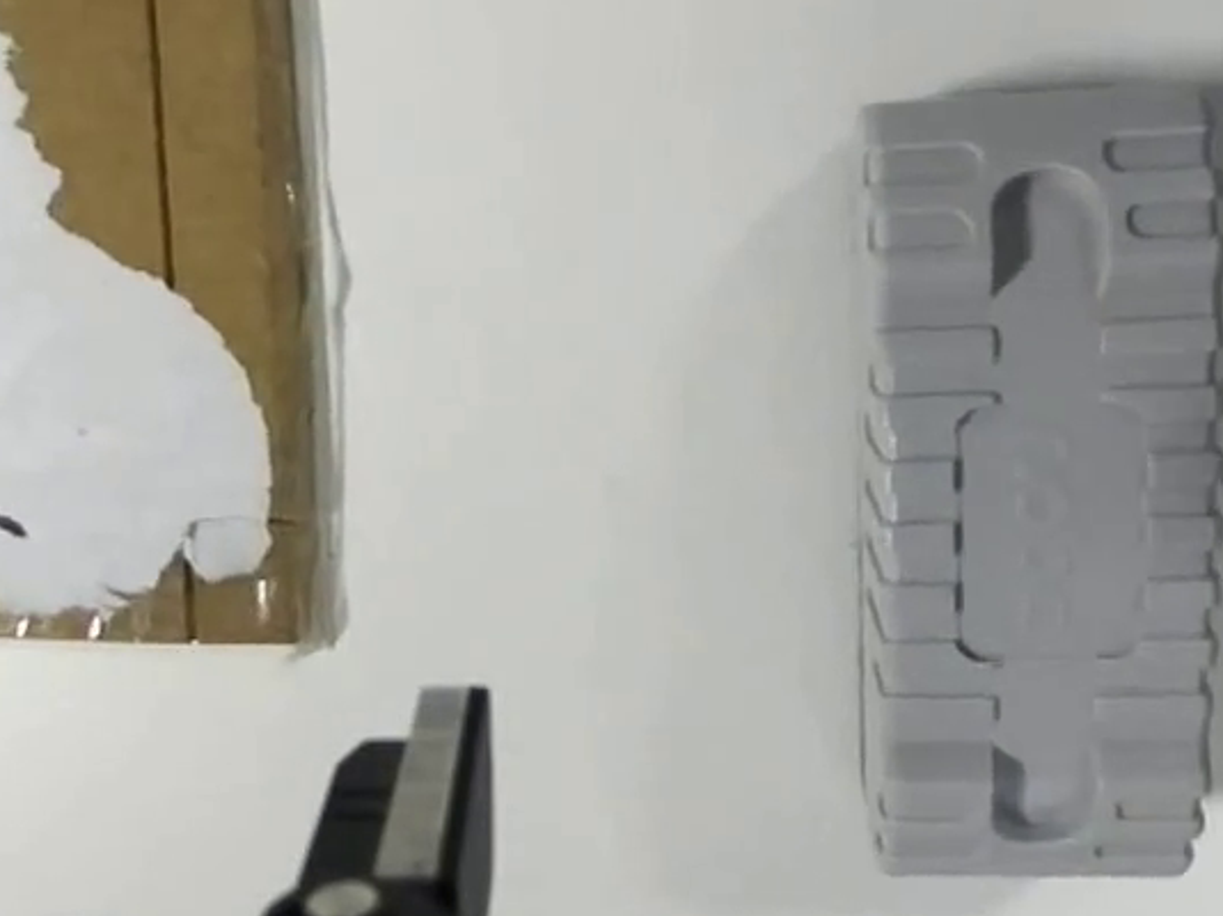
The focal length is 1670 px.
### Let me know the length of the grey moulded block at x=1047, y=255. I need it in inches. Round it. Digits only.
5

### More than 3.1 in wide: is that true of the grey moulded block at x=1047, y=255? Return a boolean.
false

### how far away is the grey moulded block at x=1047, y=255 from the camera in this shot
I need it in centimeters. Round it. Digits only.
26

